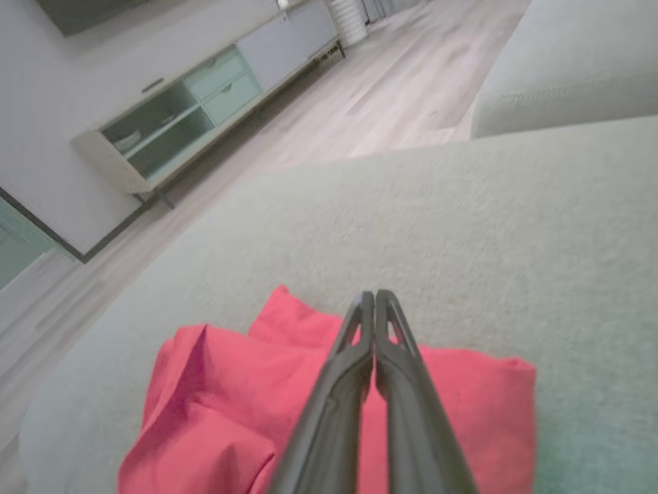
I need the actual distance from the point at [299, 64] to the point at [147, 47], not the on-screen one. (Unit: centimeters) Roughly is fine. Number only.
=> 97
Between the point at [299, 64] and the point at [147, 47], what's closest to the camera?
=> point at [147, 47]
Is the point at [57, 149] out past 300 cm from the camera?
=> No.
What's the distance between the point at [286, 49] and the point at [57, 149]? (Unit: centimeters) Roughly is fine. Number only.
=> 154
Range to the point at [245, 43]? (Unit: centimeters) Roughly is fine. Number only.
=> 227
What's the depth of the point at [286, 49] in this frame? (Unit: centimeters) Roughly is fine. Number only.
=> 252
